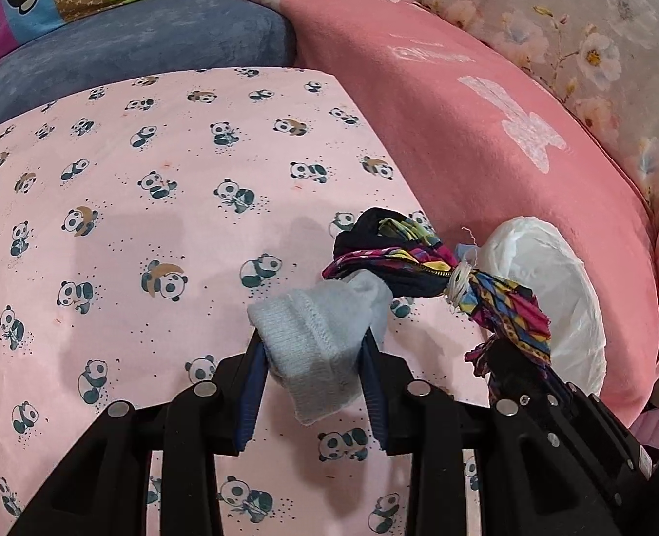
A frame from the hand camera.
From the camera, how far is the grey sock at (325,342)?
~10.6cm
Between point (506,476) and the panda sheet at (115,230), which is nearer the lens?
Point (506,476)
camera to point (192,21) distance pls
~42.5cm
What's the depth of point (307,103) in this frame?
~32.4cm
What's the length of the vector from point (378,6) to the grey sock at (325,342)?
~83.1cm
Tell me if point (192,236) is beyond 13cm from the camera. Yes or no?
Yes
